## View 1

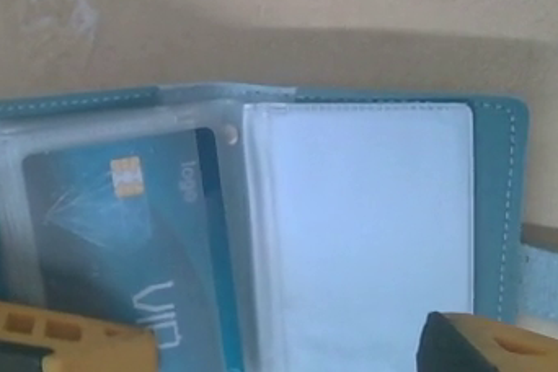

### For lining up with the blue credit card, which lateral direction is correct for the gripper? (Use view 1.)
left

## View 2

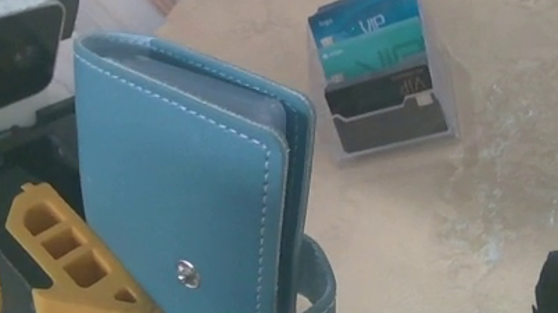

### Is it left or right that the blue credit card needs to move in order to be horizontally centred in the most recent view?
left

